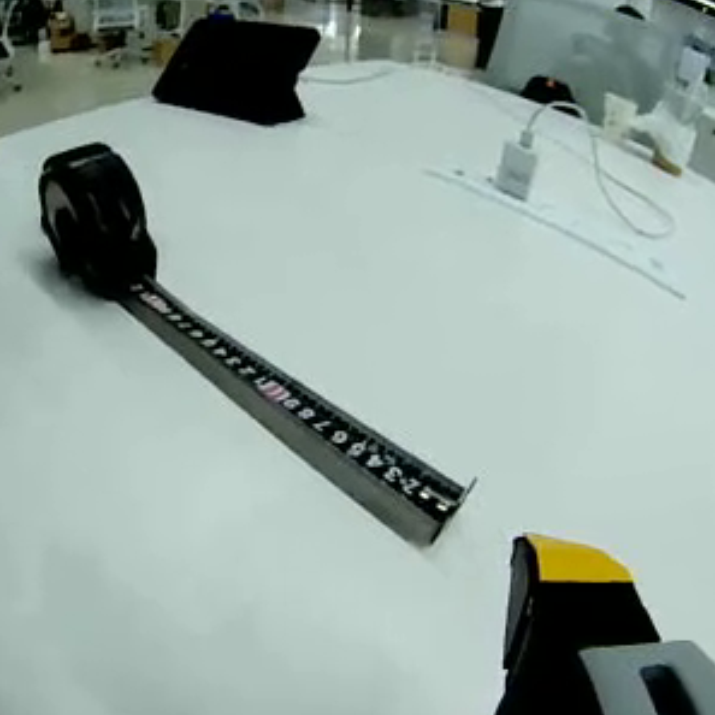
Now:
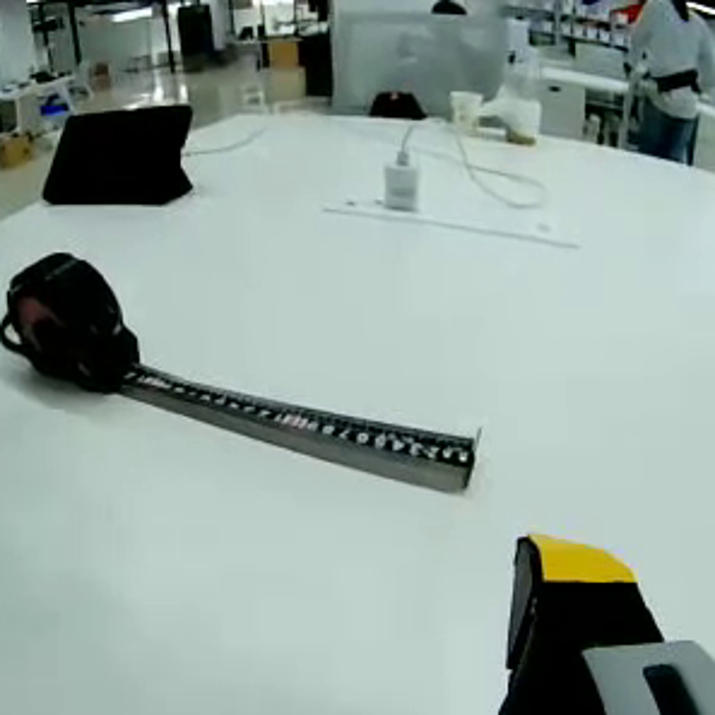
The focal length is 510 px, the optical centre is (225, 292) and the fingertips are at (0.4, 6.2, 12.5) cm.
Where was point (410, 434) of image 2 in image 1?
[395, 454]
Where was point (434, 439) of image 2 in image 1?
[419, 470]
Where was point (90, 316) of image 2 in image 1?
[104, 214]
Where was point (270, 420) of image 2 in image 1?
[252, 380]
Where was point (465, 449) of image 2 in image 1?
[449, 497]
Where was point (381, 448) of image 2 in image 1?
[355, 458]
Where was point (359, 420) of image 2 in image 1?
[346, 415]
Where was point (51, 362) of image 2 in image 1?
[66, 253]
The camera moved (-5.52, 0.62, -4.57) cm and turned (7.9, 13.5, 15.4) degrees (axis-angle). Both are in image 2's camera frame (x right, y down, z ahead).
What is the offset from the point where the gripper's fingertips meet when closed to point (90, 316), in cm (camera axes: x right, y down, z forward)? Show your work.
In image 1: (104, 214)
Lens distortion: small
Corrected for the turn = (104, 214) rotated by (-7.9, -13.5, -15.4) degrees = (-39, 335)
Disparity in x = -39 − 90 = -129 px
Pixels from centre = -39 − 225 = -264 px
Depth = (focal length × move right − pixels from centre × move ahead) ÷ disparity = (510 × (-5.52) − (-264) × (-4.57)) ÷ (-129) = (-2815.2 − 1206.48) ÷ (-129) = -4021.68 ÷ (-129) = 31.2 cm
Right of the camera ≈ -8.5 cm
Down from the camera ≈ 1.5 cm
Offset = (right, down, depth) − fingertips = (-8.5, 1.5, 31.2) − (0.4, 6.2, 12.5) = (-8.9, -4.7, 18.7) cm
If I closed now, would that point be between the fingertips? no
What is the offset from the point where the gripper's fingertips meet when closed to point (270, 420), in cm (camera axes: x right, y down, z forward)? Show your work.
In image 1: (252, 380)
Lens distortion: small
Corrected for the turn = (252, 380) rotated by (-7.9, -13.5, -15.4) degrees = (164, 461)
Disparity in x = 164 − 270 = -106 px
Pixels from centre = 164 − 225 = -61 px
Depth = (focal length × move right − pixels from centre × move ahead) ÷ disparity = (510 × (-5.52) − (-61) × (-4.57)) ÷ (-106) = (-2815.2 − 278.77) ÷ (-106) = -3093.97 ÷ (-106) = 29.2 cm
Right of the camera ≈ 2.7 cm
Down from the camera ≈ 7.5 cm
Offset = (right, down, depth) − fingertips = (2.7, 7.5, 29.2) − (0.4, 6.2, 12.5) = (2.3, 1.3, 16.7) cm
If I closed now, would that point be between the fingertips? no
